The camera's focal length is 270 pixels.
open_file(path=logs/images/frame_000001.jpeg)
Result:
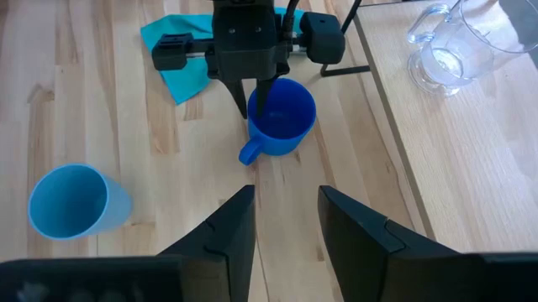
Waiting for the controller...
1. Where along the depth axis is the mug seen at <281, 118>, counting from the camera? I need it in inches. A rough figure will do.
16 inches
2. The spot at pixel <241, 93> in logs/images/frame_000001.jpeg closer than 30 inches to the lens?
Yes
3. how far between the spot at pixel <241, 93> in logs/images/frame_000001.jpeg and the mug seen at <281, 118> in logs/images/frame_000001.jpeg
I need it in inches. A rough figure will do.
5 inches
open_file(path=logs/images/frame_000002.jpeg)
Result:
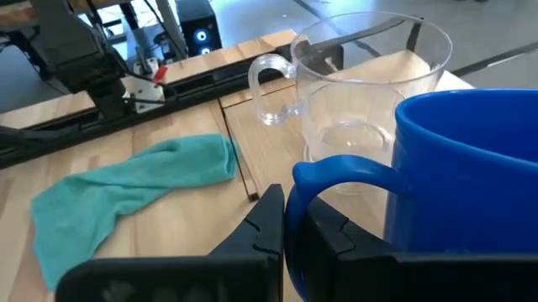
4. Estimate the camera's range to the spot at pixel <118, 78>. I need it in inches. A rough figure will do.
17 inches
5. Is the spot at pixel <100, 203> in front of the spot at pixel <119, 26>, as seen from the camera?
Yes
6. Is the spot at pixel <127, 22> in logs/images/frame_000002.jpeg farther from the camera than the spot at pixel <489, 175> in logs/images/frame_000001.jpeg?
Yes
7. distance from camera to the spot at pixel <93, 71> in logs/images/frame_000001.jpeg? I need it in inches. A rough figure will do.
17 inches
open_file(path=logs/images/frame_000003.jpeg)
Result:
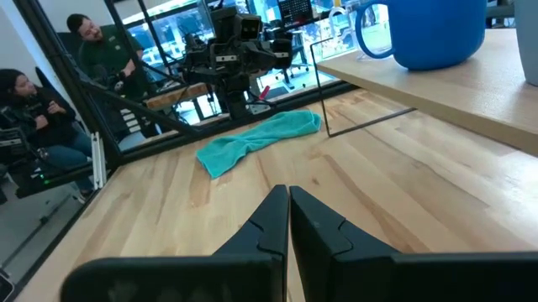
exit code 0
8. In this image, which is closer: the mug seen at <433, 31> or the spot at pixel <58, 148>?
The mug seen at <433, 31>
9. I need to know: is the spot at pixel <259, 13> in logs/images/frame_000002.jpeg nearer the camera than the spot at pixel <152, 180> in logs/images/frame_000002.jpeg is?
No
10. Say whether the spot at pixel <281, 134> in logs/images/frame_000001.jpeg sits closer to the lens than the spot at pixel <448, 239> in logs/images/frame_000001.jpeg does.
No
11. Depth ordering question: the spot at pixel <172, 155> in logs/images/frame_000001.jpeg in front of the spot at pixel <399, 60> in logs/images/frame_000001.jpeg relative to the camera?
No
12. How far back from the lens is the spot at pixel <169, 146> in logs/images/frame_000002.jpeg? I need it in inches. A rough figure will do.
15 inches
